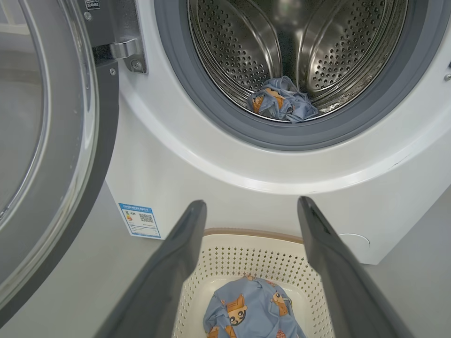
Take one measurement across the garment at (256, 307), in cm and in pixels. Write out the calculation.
Physical size ≈ 15.0 cm
Edges: (207, 307), (291, 307)
Size in the image = 291 - 207 = 84 px
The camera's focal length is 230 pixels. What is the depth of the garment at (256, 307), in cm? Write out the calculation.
Depth = focal length × physical size / size in the image = 230 × 15.0 / 84 = 41.1 cm
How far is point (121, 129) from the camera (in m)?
0.357
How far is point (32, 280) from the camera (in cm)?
15.9
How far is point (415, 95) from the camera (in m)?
0.302
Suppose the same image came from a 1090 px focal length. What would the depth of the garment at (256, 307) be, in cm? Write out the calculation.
Depth = focal length × physical size / size in the image = 1090 × 15.0 / 84 = 194.6 cm
